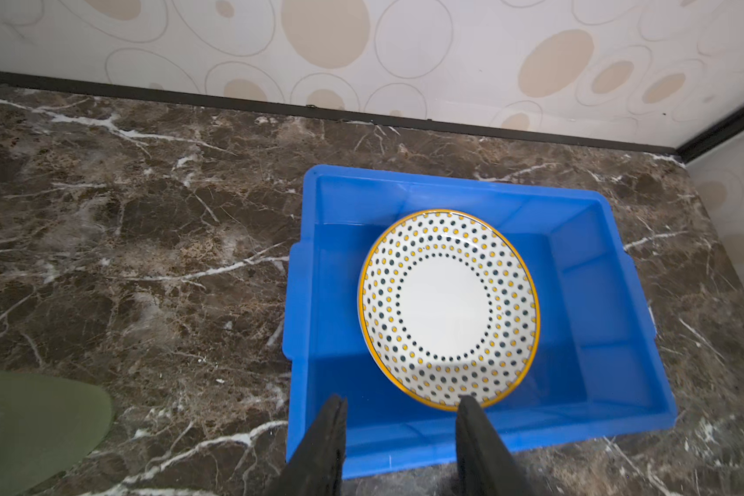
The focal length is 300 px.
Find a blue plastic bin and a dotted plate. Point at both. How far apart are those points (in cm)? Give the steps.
Blue plastic bin: at (594, 386), depth ≈ 36.4 cm
Dotted plate: at (448, 297), depth ≈ 34.7 cm
Offset in the image plane ≈ 21.2 cm
Depth offset = 36.4 − 34.7 = 1.7 cm
Total distance = √(offset in the image plane² + depth offset²) = √(21.2² + 1.7²) = 21.3 cm
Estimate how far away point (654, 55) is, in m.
0.446
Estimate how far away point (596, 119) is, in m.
0.551
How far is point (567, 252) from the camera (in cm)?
41.2
